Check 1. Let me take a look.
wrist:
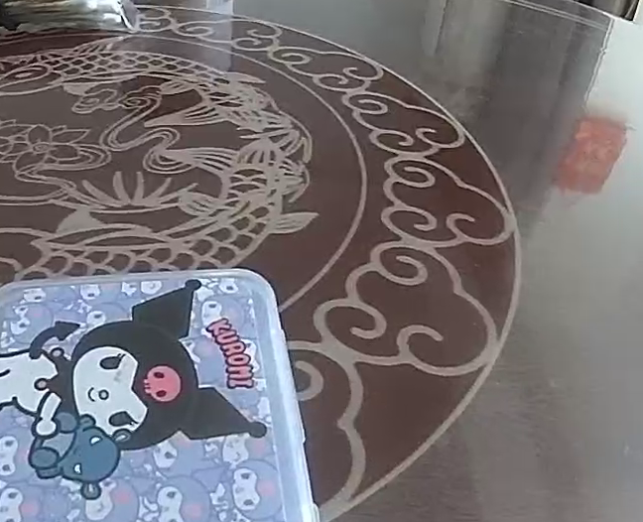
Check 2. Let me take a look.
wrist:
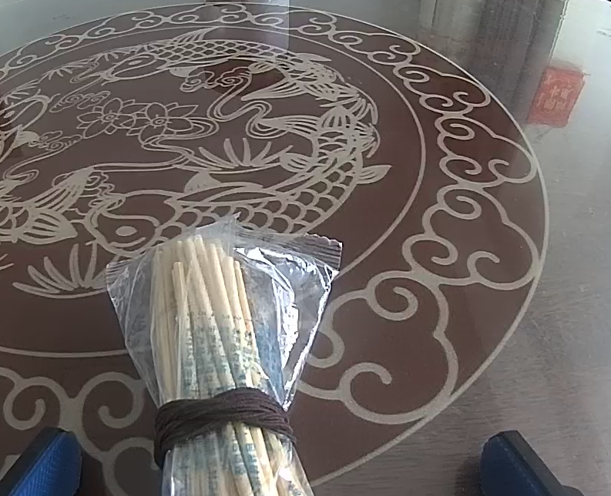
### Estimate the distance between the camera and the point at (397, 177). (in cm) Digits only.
18.9

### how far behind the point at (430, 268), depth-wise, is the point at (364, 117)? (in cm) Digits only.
5.9

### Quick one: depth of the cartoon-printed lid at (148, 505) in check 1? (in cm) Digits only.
8.3

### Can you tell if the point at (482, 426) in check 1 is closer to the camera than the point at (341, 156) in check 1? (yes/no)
yes

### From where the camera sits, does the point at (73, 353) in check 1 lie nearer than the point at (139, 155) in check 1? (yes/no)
yes

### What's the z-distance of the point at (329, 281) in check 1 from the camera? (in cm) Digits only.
18.0

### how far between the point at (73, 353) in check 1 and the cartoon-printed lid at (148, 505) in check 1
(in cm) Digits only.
3.3

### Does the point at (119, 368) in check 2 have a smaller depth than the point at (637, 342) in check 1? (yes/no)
yes

